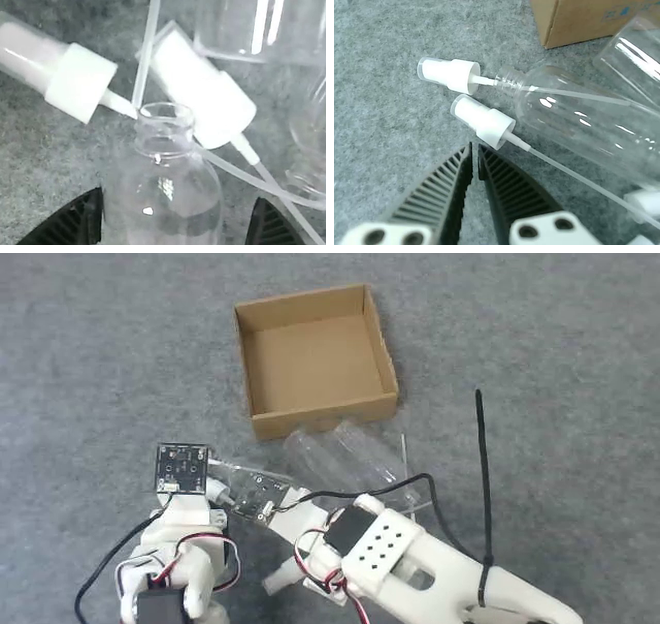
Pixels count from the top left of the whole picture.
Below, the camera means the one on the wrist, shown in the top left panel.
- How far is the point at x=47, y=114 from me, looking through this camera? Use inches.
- Roughly 5.1in
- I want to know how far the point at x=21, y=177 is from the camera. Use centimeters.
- Roughly 13.6cm
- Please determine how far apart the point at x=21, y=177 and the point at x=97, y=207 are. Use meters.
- Roughly 0.039m
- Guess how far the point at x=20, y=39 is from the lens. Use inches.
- Roughly 4.1in
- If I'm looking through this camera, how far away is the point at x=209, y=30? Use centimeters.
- Roughly 12.4cm
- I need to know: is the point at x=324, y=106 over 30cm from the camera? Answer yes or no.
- No
